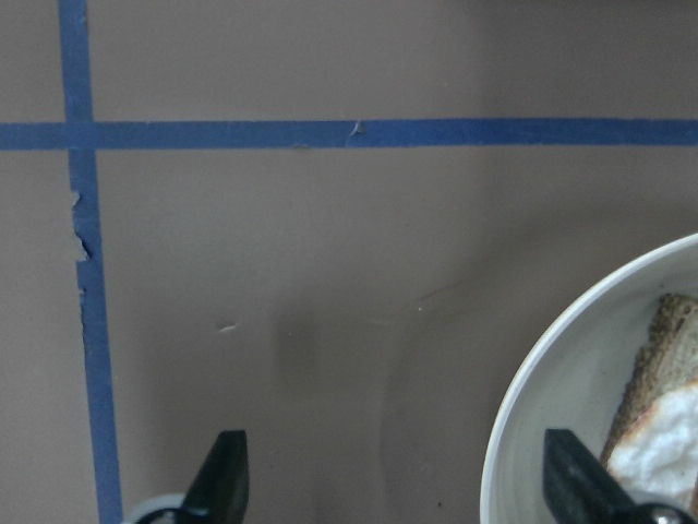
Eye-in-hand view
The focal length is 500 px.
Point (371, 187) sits 19.0 cm from the camera.
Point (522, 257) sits 19.5 cm from the camera.
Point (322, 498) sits 21.0 cm from the camera.
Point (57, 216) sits 18.8 cm from the camera.
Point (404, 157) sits 18.8 cm from the camera.
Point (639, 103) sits 18.8 cm from the camera.
